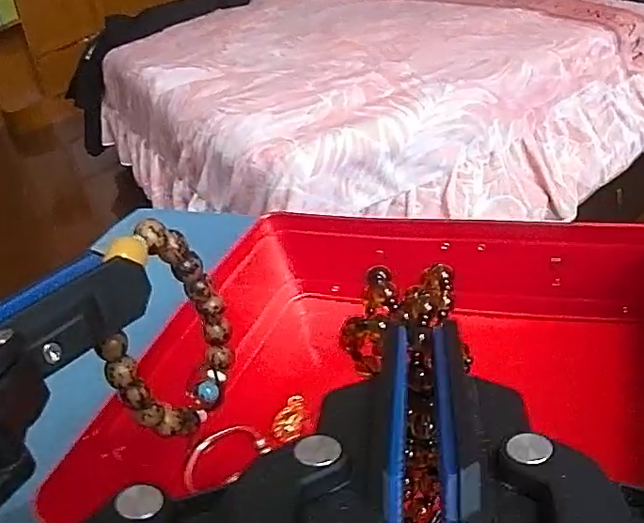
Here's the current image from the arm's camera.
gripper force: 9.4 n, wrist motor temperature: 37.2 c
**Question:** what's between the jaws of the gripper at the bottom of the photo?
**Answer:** a string of shiny brown beads

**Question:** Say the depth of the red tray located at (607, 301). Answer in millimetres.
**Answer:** roughly 283 mm

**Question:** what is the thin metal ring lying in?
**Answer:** the red tray

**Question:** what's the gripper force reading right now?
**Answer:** 9.4 n

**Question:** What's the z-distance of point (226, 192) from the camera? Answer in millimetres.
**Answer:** roughly 801 mm

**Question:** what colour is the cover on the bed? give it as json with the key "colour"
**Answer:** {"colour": "pink and white"}

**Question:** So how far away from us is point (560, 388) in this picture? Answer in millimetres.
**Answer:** roughly 270 mm

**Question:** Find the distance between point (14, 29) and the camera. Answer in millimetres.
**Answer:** roughly 2659 mm

